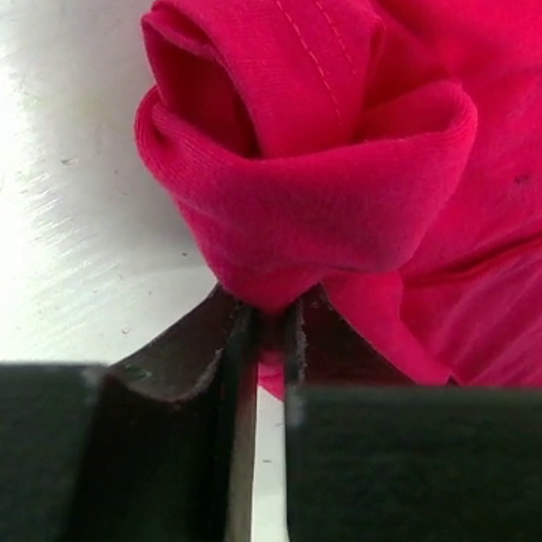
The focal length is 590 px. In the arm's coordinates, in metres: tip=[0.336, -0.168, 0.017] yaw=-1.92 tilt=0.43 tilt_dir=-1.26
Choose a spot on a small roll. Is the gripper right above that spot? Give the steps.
Small roll: at (305, 135)
Where the gripper would land: (272, 252)
Error right in the image ≈ 0.000 m
Error up in the image ≈ 0.049 m
Image right, in the arm's axes = (cos(yaw), sin(yaw)) = (cos(-1.92), sin(-1.92)) = (-0.342, -0.940)
Image up, in the arm's axes = (-sin(yaw), cos(yaw)) = (0.940, -0.342)
Move = error right · image right + error up · image up = 0.000 · (-0.342, -0.940) + 0.049 · (0.940, -0.342) = (0.046, -0.017) m
Goal = tip + move = (0.336, -0.168) + (0.046, -0.017) = (0.382, -0.185) m
Distance to move = √(0.046² + (-0.017)²) = 0.049 m
Lined up (within 0.02 m)? 0.049 ≥ 0.02, so no
